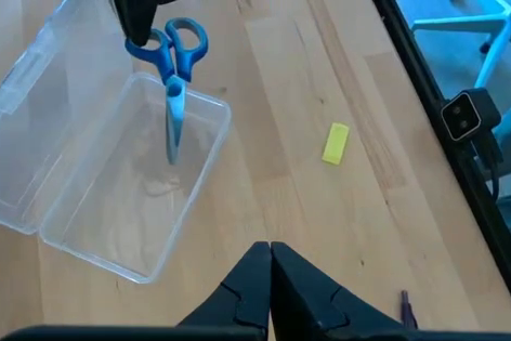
Which way across the photo must the small yellow-green printed box at pixel <335, 147> be dragged so that it reaches the blue-handled scissors? Answer right or left.
Answer:
left
For the blue-handled scissors to reach the small yellow-green printed box at pixel <335, 147>, which vertical direction in the image does it need to move?
Answer:
down
